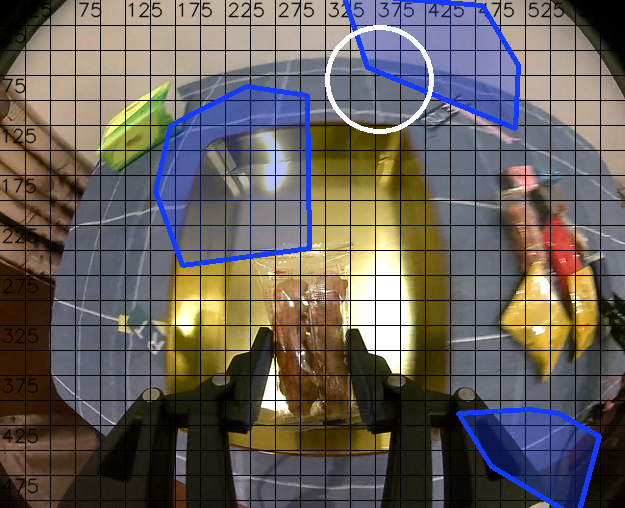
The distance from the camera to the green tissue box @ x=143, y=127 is 8.9 inches.
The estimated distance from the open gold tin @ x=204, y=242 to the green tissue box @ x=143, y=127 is 8.9 inches.
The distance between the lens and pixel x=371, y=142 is 7.4 inches.
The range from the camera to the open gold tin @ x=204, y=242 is 7.3 inches.
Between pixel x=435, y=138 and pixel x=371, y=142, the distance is 3.9 inches.
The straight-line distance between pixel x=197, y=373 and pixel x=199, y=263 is 3.4 inches.
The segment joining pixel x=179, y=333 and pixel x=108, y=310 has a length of 5.9 inches.
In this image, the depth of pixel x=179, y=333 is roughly 5.7 inches.
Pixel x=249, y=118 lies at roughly 9.9 inches from the camera.
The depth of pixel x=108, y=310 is 7.9 inches.
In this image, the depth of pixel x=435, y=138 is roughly 8.5 inches.
